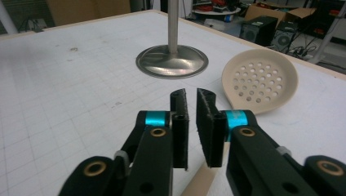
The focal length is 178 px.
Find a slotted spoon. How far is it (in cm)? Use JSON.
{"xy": [261, 80], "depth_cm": 25.8}
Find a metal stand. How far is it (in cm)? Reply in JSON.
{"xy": [172, 60], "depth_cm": 34.8}
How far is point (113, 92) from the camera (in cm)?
28.1
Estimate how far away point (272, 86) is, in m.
0.252
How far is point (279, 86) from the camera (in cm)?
25.1
